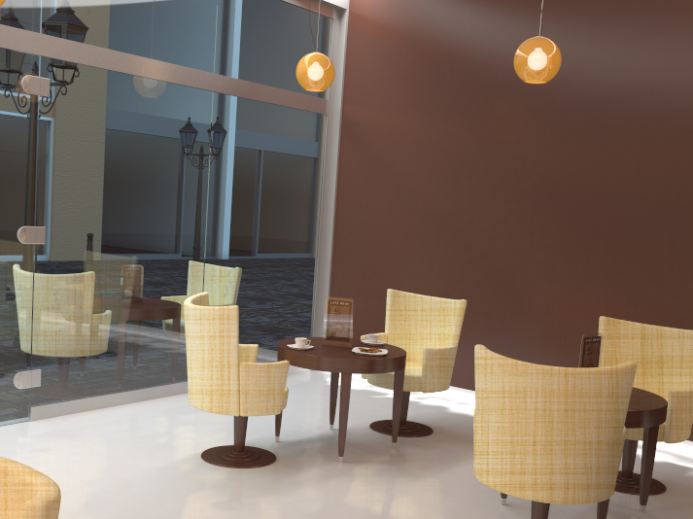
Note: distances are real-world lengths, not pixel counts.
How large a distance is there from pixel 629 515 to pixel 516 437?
1.40m

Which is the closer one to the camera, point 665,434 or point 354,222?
point 665,434

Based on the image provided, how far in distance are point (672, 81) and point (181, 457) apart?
14.5 feet

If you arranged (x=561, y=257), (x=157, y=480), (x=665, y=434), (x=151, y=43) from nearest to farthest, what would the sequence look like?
(x=157, y=480)
(x=665, y=434)
(x=151, y=43)
(x=561, y=257)

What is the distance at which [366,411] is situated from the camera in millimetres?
6929

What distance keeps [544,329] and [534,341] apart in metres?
0.14

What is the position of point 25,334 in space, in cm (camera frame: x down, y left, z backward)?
(52, 220, -583)

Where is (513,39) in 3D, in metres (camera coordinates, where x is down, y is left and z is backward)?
(-1.83, -1.39, -7.34)

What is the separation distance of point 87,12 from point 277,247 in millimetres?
2741

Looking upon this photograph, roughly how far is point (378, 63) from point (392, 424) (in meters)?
3.72

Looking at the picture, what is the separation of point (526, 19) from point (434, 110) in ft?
3.57

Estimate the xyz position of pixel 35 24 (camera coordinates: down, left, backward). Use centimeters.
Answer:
(-155, 206, -572)

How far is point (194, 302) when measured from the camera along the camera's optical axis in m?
5.44

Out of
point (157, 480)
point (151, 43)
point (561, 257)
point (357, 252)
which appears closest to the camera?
point (157, 480)

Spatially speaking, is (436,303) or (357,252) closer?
(436,303)

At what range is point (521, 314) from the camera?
287 inches

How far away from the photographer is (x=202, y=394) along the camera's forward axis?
5135mm

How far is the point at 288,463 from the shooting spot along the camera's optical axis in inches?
212

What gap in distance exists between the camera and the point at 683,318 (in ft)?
20.9

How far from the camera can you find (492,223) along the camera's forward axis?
24.5ft

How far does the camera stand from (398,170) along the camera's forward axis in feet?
26.4

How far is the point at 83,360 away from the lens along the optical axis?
624 centimetres
